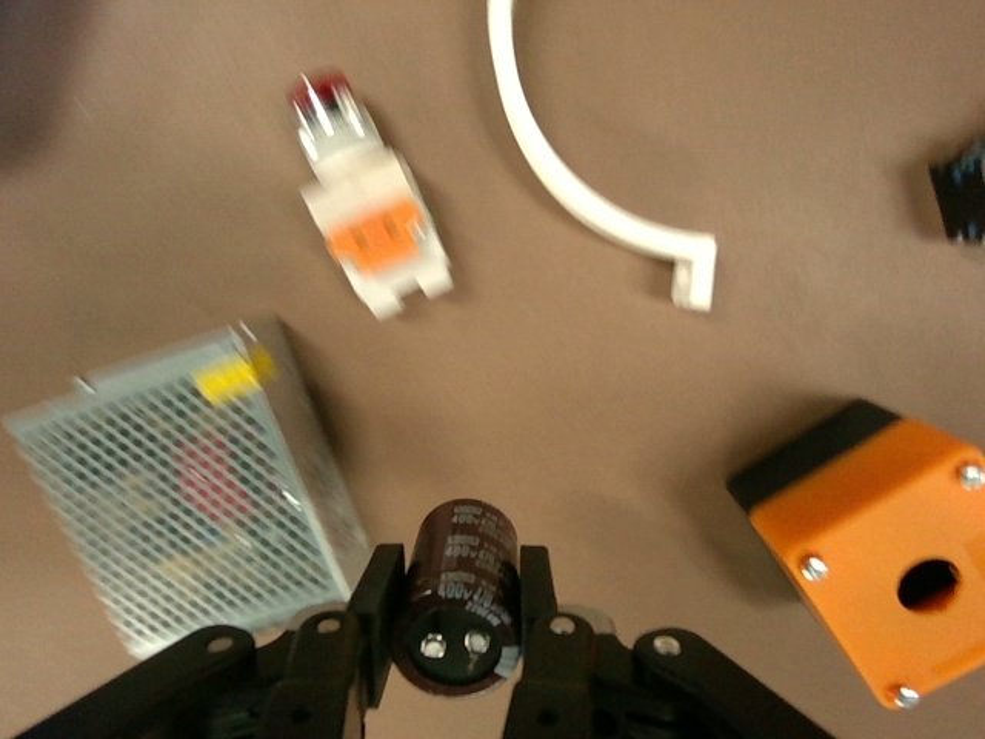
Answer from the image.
Suppose the image is mirrored across its horizontal midline. Is the perforated metal power supply then right or left of centre?
Left.
If the orange-and-white indicator lamp and the perforated metal power supply were accidentally swapped, on which side of the perforated metal power supply would the orange-and-white indicator lamp then be, left or right?
Left.
In pixel coordinates where y counts downward from the top row, which of the orange-and-white indicator lamp or the capacitor has the smaller y value?
The orange-and-white indicator lamp.
Sorting detections by x ascending, would the holed orange button box located at (893, 555) come after or before an object sitting exactly at the image centre?
After.
